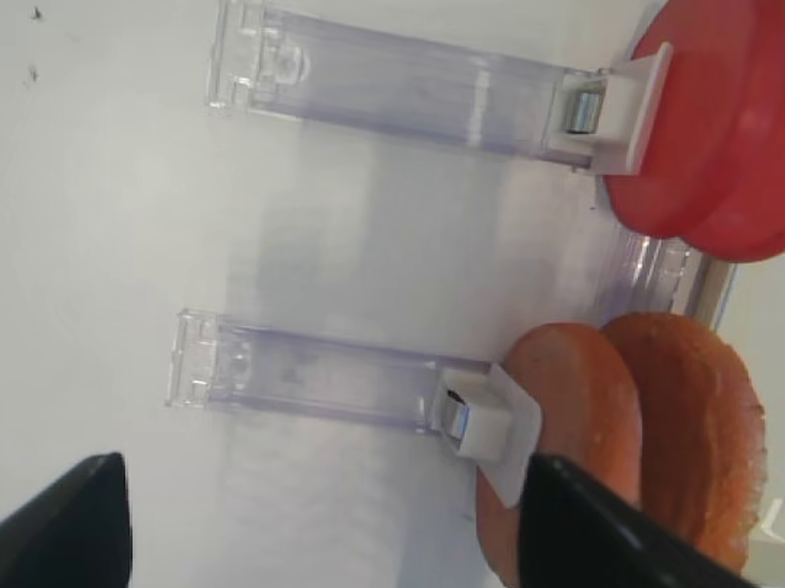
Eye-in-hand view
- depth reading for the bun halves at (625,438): 20 cm
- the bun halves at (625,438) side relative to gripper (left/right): right
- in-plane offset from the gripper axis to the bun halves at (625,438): right: 9 cm and down: 4 cm
